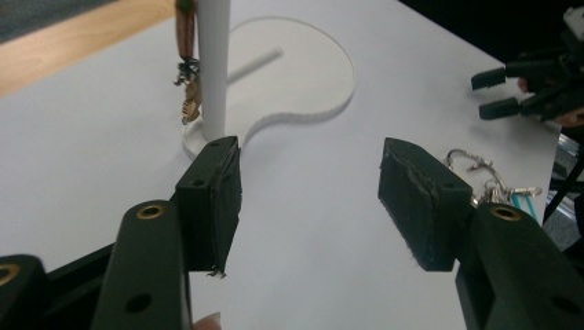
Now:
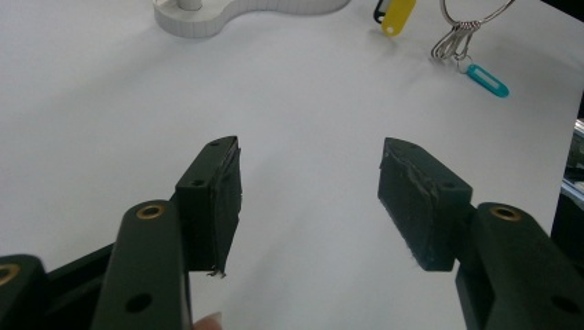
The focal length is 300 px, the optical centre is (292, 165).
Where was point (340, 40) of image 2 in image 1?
[346, 148]
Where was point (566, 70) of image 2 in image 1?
[539, 149]
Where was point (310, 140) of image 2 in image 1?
[329, 268]
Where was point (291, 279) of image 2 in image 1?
out of view
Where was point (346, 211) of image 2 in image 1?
out of view
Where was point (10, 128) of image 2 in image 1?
hidden
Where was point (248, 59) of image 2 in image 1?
[269, 185]
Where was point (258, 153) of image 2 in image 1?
[288, 289]
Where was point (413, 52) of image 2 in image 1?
hidden
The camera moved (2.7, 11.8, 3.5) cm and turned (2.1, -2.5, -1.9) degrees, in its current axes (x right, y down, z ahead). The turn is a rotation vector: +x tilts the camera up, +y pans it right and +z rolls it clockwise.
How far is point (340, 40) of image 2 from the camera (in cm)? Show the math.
Match in image 1: (346, 148)
Lens distortion: small
Without the rotation = (346, 148) rotated by (-2.1, 2.5, 1.9) degrees = (360, 161)
Parallax in y = 161 − 40 = 121 px
Pixels from centre = 161 − 165 = -4 px
Depth = (focal length × move down − pixels from centre × move ahead) ÷ parallax = (300 × 11.8 − (-4) × 3.5) ÷ 121 = (3540 − (-14)) ÷ 121 = 3554 ÷ 121 = 29.4 cm
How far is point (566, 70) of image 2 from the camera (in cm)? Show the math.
Match in image 1: (539, 149)
Lens distortion: small
Without the rotation = (539, 149) rotated by (-2.1, 2.5, 1.9) degrees = (562, 168)
Parallax in y = 168 − 70 = 98 px
Pixels from centre = 168 − 165 = 3 px
Depth = (focal length × move down − pixels from centre × move ahead) ÷ parallax = (300 × 11.8 − 3 × 3.5) ÷ 98 = (3540 − 10.5) ÷ 98 = 3529.5 ÷ 98 = 36.0 cm
